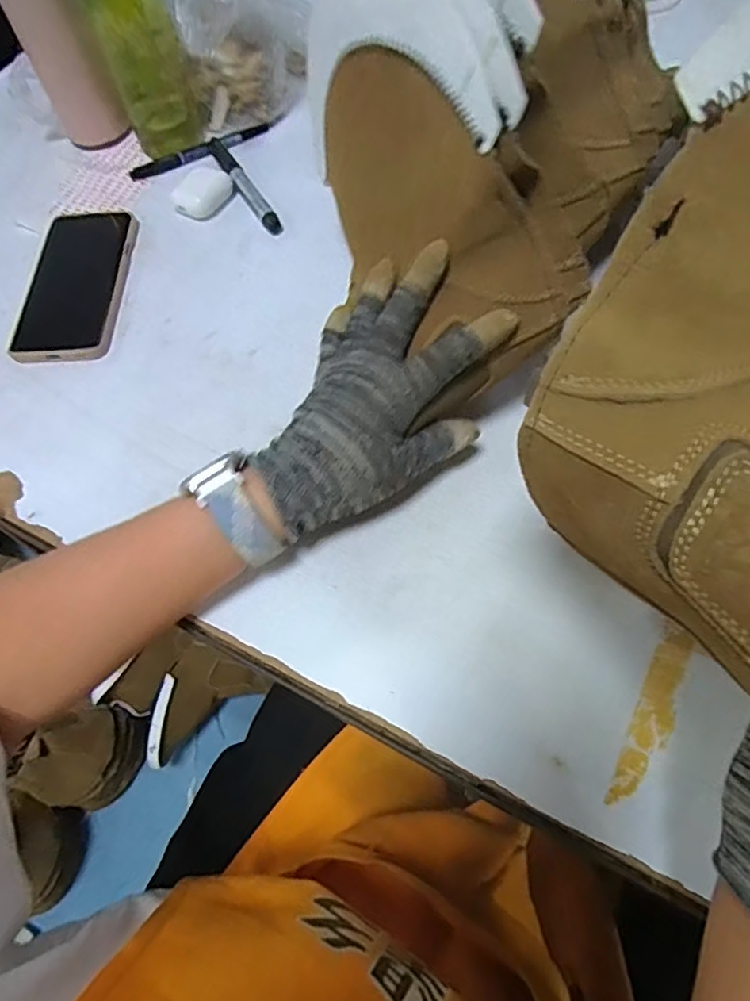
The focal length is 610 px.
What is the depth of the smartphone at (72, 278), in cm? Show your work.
Edge pixels: (92, 213), (55, 362)
True size across the line of sight ≈ 12.8 cm
Size in the image = √((92 − 55)² + (362 − 213)²) = 154 px
Depth = focal length × true size / size in the image = 610 × 12.8 / 154 = 50.7 cm
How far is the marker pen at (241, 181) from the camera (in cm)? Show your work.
Edge pixels: (210, 141), (280, 234)
True size across the line of sight ≈ 10.6 cm
Size in the image = √((280 − 210)² + (234 − 141)²) = 116 px
Depth = focal length × true size / size in the image = 610 × 10.6 / 116 = 55.7 cm
